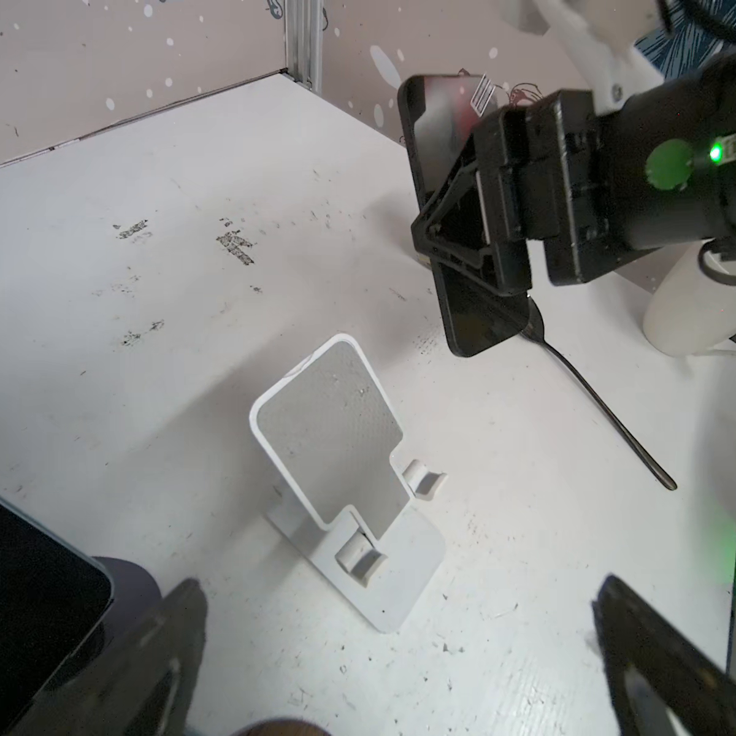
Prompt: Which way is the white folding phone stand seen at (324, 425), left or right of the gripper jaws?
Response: left

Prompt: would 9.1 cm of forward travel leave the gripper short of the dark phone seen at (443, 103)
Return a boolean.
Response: true

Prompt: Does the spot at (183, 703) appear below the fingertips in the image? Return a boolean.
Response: true

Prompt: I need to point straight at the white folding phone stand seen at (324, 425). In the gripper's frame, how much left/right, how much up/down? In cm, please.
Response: left by 3.4, down by 2.6

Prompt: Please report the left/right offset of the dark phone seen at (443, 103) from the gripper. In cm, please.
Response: right by 2.6

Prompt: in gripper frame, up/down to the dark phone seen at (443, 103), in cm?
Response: up by 10.3

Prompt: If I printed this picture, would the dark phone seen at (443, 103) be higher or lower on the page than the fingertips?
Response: higher

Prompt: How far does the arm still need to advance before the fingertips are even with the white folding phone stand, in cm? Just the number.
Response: 9.8

